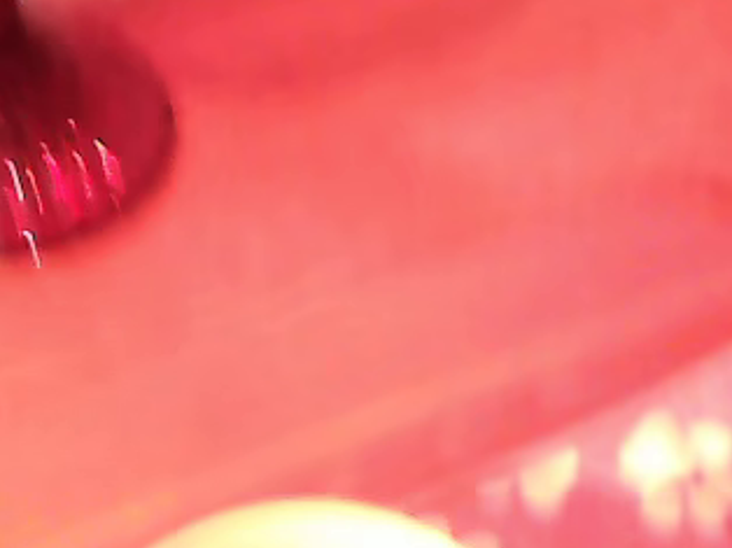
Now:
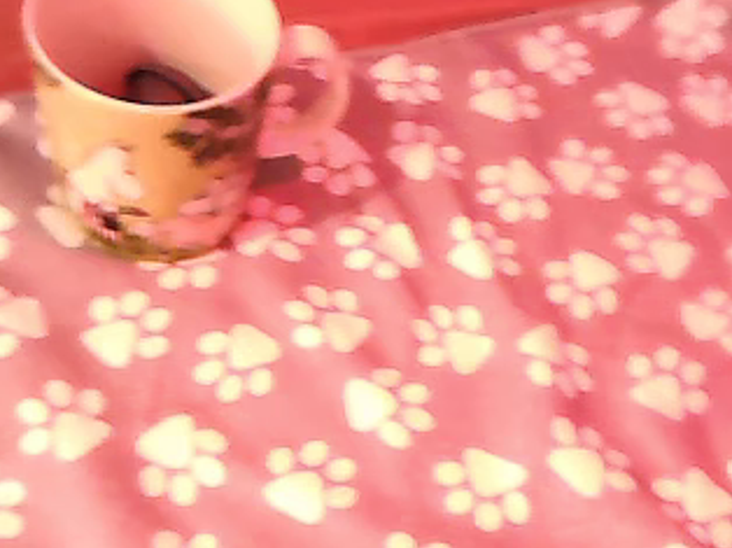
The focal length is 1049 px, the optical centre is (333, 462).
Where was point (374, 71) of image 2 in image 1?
[628, 458]
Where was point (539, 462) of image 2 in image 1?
out of view
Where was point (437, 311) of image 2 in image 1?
out of view
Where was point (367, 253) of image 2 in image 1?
out of view
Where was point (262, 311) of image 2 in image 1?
out of view
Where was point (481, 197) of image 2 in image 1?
out of view
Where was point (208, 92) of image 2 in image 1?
out of view
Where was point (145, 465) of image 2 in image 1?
out of view
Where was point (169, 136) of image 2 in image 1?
out of view
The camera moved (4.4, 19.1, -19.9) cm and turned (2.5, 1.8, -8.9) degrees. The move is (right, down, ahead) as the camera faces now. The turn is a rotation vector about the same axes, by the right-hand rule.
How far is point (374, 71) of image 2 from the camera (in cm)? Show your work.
Match in image 1: (628, 458)
Lens distortion: small
Without the rotation = (628, 458) rotated by (-2.5, -1.8, 8.9) degrees = (587, 546)
Parallax in y = 546 - 71 = 475 px
Pixels from centre = 546 - 462 = 84 px
Depth = (focal length * move down - pixels from centre * move ahead) / parallax = (1049 * 19.1 - 84 * (-19.9)) / 475 = (20035.9 - (-1671.6)) / 475 = 21707.5 / 475 = 45.7 cm
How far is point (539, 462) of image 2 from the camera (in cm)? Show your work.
Match in image 1: out of view, so can't triangulate
Depth: about 36.9 cm
